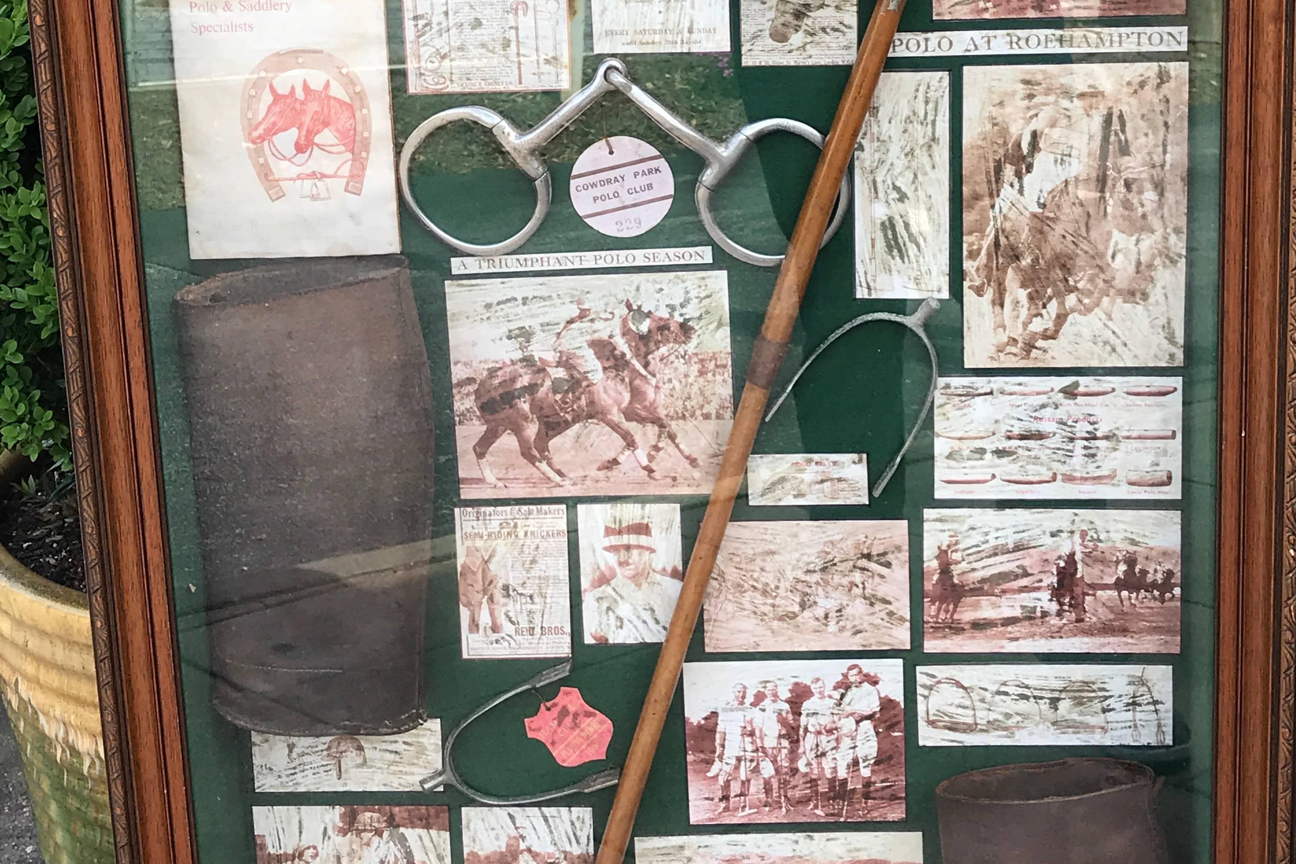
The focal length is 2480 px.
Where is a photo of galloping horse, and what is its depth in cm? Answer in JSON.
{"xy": [590, 383], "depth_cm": 151.1}
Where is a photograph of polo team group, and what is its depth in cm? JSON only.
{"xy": [795, 740], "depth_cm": 155.8}
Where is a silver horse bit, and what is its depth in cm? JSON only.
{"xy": [566, 116], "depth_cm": 146.1}
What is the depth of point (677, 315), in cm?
149.7
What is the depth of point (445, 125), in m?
1.472
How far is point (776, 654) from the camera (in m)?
1.546
